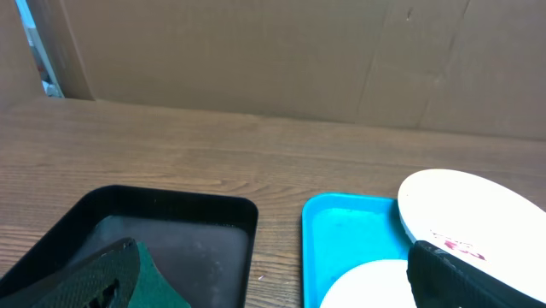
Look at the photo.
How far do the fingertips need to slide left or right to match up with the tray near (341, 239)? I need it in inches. right 3.1 in
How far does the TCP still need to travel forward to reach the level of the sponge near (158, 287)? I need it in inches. about 3.8 in
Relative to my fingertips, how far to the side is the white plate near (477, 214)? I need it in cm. right 26.8 cm
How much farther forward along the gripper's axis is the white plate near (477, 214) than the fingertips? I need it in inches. about 8.6 in
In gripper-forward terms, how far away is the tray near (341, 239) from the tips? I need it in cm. about 17.4 cm
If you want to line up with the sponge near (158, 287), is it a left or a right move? left
